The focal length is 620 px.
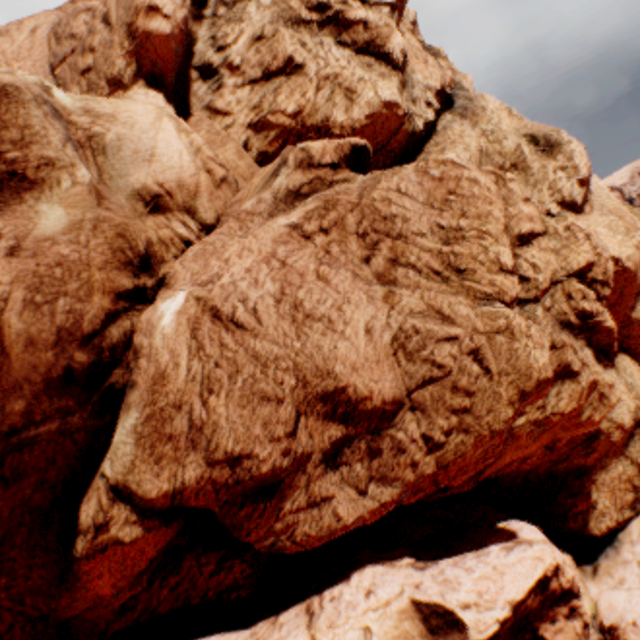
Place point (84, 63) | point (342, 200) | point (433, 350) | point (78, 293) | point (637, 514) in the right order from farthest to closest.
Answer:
1. point (637, 514)
2. point (84, 63)
3. point (342, 200)
4. point (433, 350)
5. point (78, 293)

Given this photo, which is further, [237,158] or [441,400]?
[237,158]

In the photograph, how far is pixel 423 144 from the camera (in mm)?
21412

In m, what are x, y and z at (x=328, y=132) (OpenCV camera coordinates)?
(0.31, -6.16, 19.62)

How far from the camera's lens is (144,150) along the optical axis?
16.2 meters

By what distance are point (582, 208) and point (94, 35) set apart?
54.8ft

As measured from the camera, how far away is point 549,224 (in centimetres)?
1723

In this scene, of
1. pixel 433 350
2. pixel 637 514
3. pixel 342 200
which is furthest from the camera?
pixel 637 514

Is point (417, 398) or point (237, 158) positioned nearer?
point (417, 398)

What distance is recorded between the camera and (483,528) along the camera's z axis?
18.0m

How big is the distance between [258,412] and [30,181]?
268 inches

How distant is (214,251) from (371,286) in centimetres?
399

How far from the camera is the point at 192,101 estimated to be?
2059cm

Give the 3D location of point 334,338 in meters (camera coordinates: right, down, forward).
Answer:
(0.35, 0.33, 13.84)

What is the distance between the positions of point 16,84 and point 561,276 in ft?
46.6

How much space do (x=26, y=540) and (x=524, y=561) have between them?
37.1ft

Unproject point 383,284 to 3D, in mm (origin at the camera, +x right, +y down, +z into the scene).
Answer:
(1543, -938, 14867)

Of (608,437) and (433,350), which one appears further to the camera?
(608,437)

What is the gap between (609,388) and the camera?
17.5 metres

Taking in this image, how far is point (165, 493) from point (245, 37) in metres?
14.8

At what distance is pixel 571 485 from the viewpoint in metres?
20.2

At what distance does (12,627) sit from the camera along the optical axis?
47.2 feet

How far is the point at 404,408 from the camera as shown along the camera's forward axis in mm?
14440
